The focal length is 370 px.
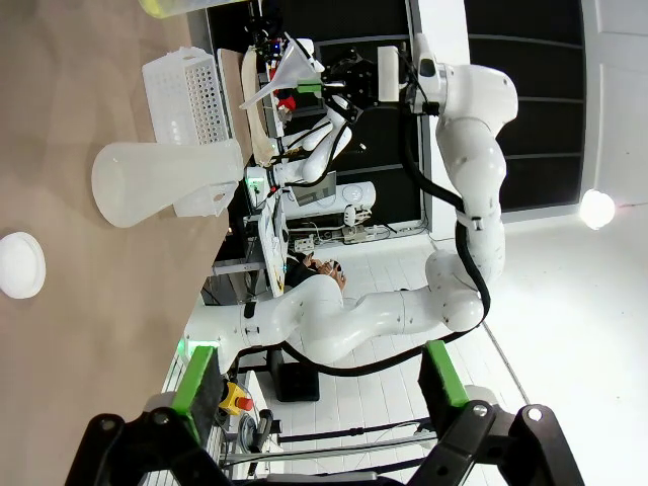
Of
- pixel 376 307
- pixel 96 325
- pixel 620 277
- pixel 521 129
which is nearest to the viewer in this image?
pixel 96 325

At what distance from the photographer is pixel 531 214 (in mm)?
5138

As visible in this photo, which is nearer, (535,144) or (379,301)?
(379,301)

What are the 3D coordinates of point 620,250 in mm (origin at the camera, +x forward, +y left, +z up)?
(4074, -4323, -16)

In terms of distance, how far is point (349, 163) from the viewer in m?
4.86

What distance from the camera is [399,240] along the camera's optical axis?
515.6 cm

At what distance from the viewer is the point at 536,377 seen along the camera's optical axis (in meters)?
2.79

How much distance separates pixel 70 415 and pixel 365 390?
9.725 feet

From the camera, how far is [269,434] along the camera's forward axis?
3.895 feet

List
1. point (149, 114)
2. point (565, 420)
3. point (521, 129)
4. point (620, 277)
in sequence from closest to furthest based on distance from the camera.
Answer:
point (149, 114) → point (565, 420) → point (620, 277) → point (521, 129)

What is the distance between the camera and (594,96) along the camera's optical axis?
4140 millimetres

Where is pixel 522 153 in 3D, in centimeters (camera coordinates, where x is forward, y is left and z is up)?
(469.8, -293.6, 140.8)

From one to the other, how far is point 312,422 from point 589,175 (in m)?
5.53

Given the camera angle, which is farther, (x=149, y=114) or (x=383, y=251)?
(x=383, y=251)

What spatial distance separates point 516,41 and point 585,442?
475.6 centimetres

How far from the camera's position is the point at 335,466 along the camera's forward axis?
2.36 m

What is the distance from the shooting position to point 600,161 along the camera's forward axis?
4.42 metres

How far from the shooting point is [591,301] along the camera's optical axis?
341.4 cm

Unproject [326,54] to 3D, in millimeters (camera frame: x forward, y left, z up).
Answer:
(4058, -47, 2392)

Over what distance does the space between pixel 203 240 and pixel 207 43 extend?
4.04 metres

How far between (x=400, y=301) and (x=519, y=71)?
4859 millimetres

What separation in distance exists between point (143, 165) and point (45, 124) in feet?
0.42

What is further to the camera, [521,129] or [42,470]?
[521,129]
